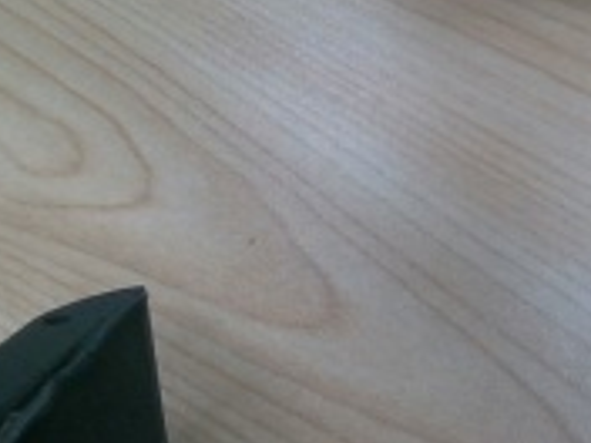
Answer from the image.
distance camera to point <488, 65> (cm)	13.4
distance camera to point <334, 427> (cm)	10.8
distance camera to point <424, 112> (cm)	13.1
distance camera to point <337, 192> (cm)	12.7
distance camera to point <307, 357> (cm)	11.4
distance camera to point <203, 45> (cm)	15.0
